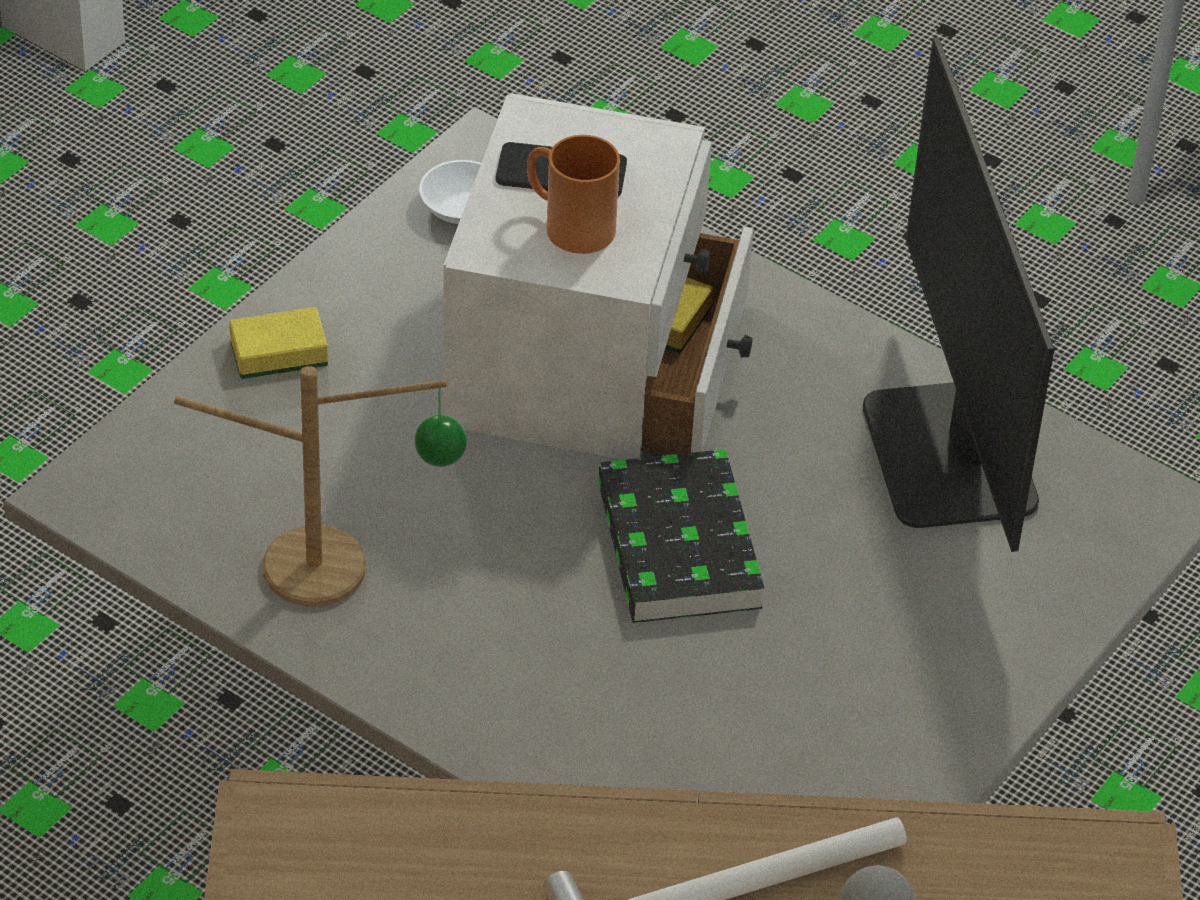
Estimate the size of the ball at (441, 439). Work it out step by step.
Real size ≈ 5.6 cm
Endpoints: (422, 459), (459, 422)
Size in pixels = √((459 - 422)² + (459 - 422)²) = 52 px
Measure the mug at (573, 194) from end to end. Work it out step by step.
Real size ≈ 13.0 cm
Endpoints: (573, 136), (573, 252)
Size in pixels = 252 - 136 = 116 px
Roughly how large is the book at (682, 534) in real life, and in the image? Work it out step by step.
Real size ≈ 15.6 cm
Endpoints: (615, 551), (744, 520)
Size in pixels = √((744 - 615)² + (551 - 520)²) = 133 px
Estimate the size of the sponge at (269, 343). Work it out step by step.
Real size ≈ 10.9 cm
Endpoints: (233, 349), (324, 335)
Size in pixels = √((324 - 233)² + (349 - 335)²) = 92 px
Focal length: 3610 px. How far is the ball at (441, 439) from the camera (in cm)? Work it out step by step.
Depth = focal length · real size / size in pixels = 3610 · 5.6 / 52 = 388.8 cm
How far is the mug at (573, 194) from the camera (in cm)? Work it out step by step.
Depth = focal length · real size / size in pixels = 3610 · 13.0 / 116 = 404.6 cm
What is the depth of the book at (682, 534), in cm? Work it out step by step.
Depth = focal length · real size / size in pixels = 3610 · 15.6 / 133 = 423.4 cm
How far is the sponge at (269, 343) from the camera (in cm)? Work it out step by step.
Depth = focal length · real size / size in pixels = 3610 · 10.9 / 92 = 427.7 cm
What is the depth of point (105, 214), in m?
5.41
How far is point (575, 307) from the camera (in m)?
4.06
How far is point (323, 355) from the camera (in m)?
4.29
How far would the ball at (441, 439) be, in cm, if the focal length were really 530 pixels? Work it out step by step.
Depth = focal length · real size / size in pixels = 530 · 5.6 / 52 = 57.1 cm
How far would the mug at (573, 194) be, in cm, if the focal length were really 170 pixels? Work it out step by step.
Depth = focal length · real size / size in pixels = 170 · 13.0 / 116 = 19.1 cm
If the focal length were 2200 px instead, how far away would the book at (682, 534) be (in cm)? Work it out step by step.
Depth = focal length · real size / size in pixels = 2200 · 15.6 / 133 = 258.0 cm
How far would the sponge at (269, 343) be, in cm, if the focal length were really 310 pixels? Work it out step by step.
Depth = focal length · real size / size in pixels = 310 · 10.9 / 92 = 36.7 cm
